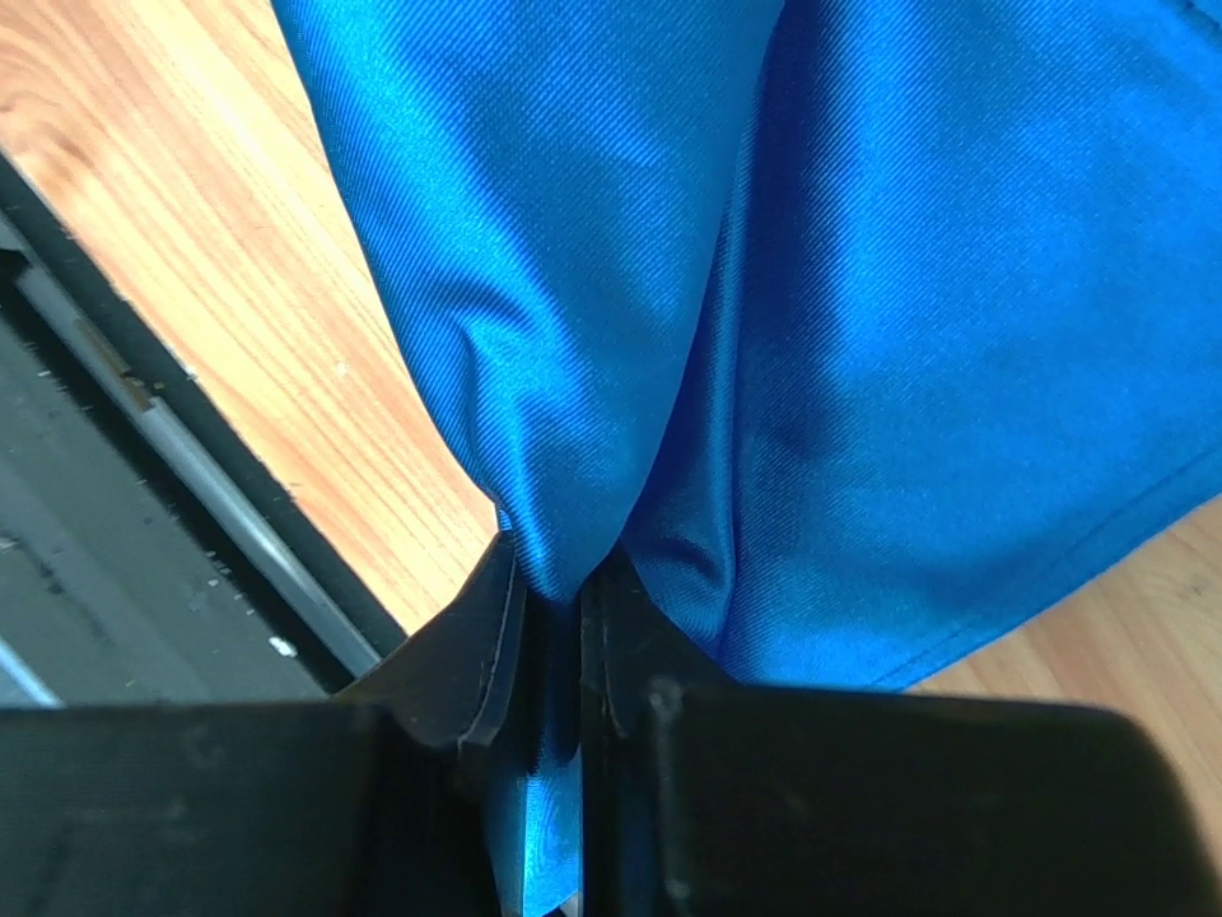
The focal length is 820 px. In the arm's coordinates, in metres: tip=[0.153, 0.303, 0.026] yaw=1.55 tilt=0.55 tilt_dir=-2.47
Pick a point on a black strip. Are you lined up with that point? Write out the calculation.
Black strip: pixel (61, 256)
Where the gripper would land: (570, 520)
Gap right in the picture ≈ -0.135 m
Gap up in the picture ≈ 0.039 m
Picture right, in the arm's axes = (cos(yaw), sin(yaw)) = (cos(1.55), sin(1.55)) = (0.021, 1.000)
Picture up, in the arm's axes = (-sin(yaw), cos(yaw)) = (-1.000, 0.021)
Move = gap right × picture right + gap up × picture up = -0.135 × (0.021, 1.000) + 0.039 × (-1.000, 0.021) = (-0.042, -0.134) m
Target = tip + move = (0.153, 0.303) + (-0.042, -0.134) = (0.111, 0.169) m
Distance to move = √((-0.042)² + (-0.134)²) = 0.140 m
Lined up (within 0.02 m)? 0.140 ≥ 0.02, so no
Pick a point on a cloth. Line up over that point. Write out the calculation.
Cloth: pixel (876, 282)
Where the gripper would land: (570, 520)
Gap right in the picture ≈ 0.048 m
Gap up in the picture ≈ 0.051 m
Picture right, in the arm's axes = (cos(yaw), sin(yaw)) = (cos(1.55), sin(1.55)) = (0.021, 1.000)
Picture up, in the arm's axes = (-sin(yaw), cos(yaw)) = (-1.000, 0.021)
Move = gap right × picture right + gap up × picture up = 0.048 × (0.021, 1.000) + 0.051 × (-1.000, 0.021) = (-0.050, 0.049) m
Target = tip + move = (0.153, 0.303) + (-0.050, 0.049) = (0.103, 0.352) m
Distance to move = √((-0.050)² + 0.049²) = 0.070 m
Already lined up (within 0.02 m)? 0.070 ≥ 0.02, so no
